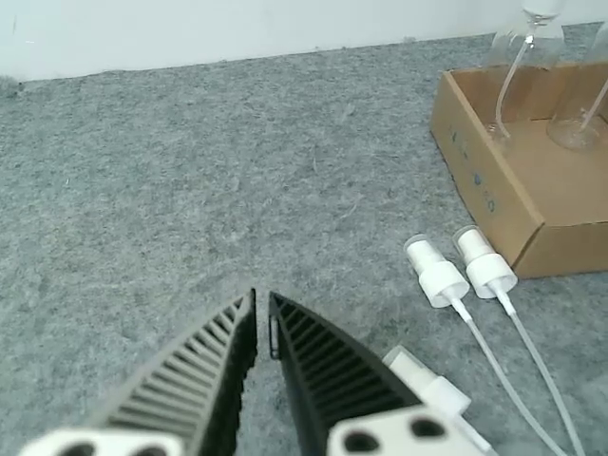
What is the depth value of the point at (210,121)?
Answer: ~37.2 centimetres
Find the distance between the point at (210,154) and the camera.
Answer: ~34.4 centimetres
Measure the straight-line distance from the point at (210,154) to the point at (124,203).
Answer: ~7.6 centimetres
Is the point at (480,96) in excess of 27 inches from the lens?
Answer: nope
